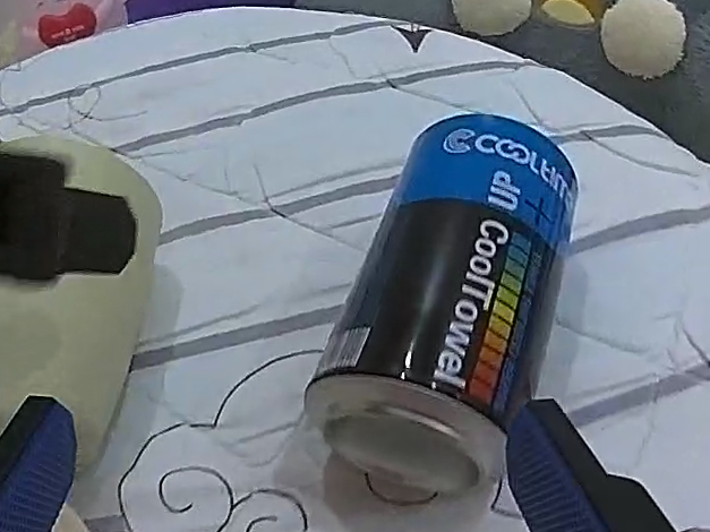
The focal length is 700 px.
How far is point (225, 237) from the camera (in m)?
0.294
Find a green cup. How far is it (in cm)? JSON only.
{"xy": [41, 315], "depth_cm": 21.2}
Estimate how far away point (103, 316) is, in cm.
22.4
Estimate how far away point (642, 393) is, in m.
0.213
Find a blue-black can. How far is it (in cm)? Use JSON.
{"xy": [454, 315], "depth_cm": 18.0}
